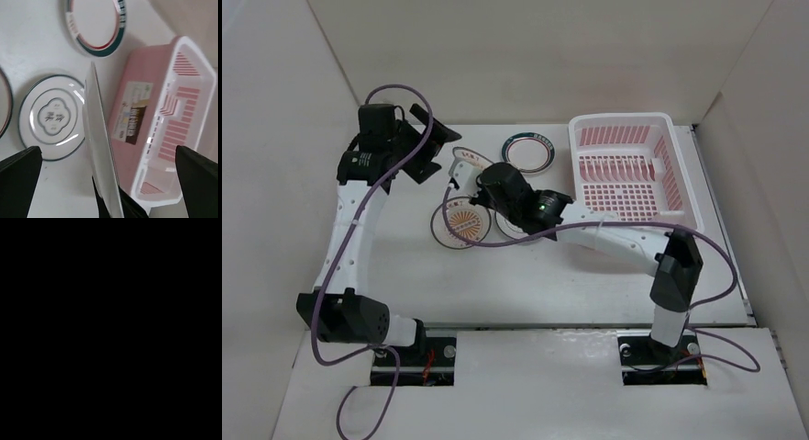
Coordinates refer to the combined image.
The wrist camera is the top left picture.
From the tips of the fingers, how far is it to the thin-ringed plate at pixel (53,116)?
The gap is 34.0 cm.

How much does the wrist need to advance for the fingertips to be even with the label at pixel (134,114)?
It's 27.7 cm.

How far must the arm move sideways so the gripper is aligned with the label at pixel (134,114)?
Estimate: 5.1 cm right.

